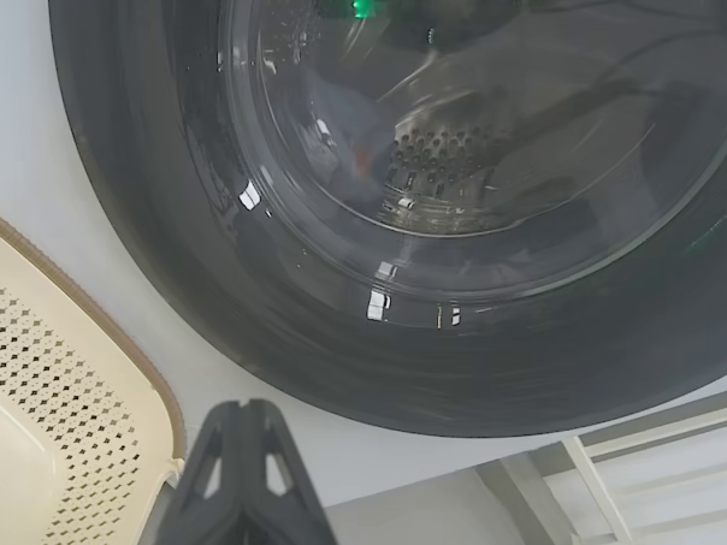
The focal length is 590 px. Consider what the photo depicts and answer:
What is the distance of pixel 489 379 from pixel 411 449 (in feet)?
0.409

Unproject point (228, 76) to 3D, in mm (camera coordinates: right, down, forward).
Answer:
(-85, -124, 369)

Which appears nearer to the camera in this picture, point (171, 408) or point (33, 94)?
point (33, 94)

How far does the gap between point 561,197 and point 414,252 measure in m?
0.097

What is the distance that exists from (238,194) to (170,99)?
7.4cm

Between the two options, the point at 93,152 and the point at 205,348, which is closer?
the point at 93,152

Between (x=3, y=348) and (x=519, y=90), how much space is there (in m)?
0.430

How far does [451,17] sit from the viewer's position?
0.358 meters

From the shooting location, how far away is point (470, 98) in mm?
376

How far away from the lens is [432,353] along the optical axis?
1.343ft

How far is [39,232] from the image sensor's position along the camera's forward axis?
0.421m

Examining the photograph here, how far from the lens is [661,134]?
0.355 metres

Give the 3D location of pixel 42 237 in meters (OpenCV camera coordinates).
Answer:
(-0.247, -0.028, 0.423)

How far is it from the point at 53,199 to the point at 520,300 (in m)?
0.337

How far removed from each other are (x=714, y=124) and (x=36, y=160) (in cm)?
41.9

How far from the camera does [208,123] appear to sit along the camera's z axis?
362mm

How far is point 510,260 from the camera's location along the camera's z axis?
1.340ft

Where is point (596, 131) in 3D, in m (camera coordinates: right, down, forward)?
(0.133, -0.080, 0.366)

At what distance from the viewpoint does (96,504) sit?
0.445m

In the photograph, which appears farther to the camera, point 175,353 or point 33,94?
point 175,353

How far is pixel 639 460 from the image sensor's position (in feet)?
4.772
